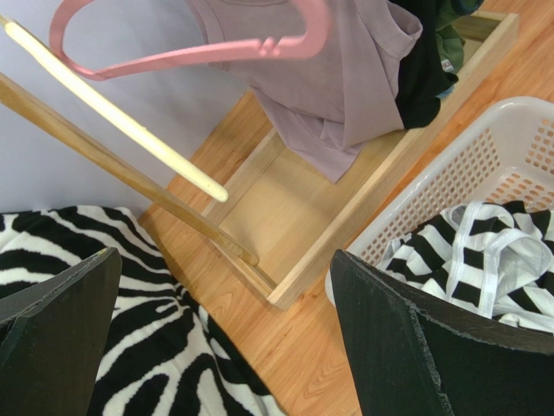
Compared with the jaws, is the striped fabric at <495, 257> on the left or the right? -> right
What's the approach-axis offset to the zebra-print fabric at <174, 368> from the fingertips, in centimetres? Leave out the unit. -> 8.0
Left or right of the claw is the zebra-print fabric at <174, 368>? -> left
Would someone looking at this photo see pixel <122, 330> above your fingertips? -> no
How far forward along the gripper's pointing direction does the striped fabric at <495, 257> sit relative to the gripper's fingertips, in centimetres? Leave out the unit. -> 12.2
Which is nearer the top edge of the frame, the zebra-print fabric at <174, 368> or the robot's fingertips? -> the robot's fingertips
